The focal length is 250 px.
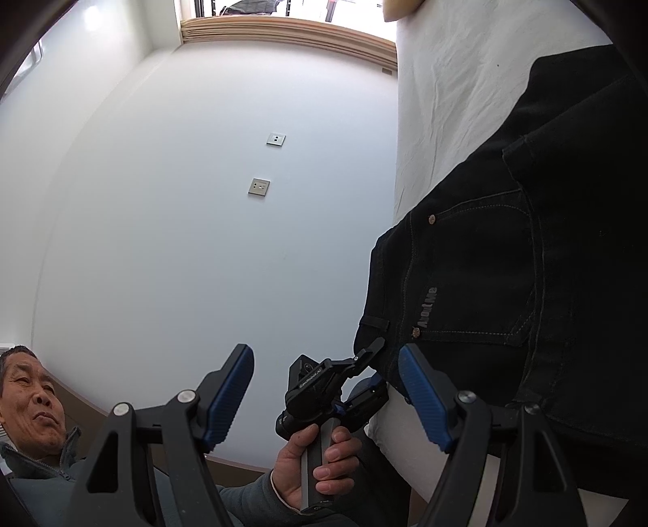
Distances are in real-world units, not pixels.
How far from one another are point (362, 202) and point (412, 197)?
903mm

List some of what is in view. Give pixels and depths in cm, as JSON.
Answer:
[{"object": "bed", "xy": [454, 101], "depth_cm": 26.4}, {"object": "pants", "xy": [506, 284], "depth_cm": 15.2}]

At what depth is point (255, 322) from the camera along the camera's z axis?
42.26 inches

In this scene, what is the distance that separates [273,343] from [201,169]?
975 mm

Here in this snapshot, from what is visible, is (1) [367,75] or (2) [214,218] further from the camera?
(1) [367,75]

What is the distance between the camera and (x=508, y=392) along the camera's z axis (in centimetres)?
12.9

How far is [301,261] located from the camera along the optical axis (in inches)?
44.91

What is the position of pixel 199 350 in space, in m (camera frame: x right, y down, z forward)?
(-0.573, 0.324, 1.008)

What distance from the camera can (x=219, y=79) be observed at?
1.21 metres

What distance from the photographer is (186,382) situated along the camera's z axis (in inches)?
38.37

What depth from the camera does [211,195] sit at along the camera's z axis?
3.639 feet

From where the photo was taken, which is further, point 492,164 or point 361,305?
point 361,305

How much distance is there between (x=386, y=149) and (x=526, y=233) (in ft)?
4.63

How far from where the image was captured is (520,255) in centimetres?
14.1

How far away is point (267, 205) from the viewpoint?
3.789ft

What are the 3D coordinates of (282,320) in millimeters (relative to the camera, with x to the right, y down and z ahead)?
(-186, 182, 1093)

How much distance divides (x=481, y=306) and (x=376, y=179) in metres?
1.24
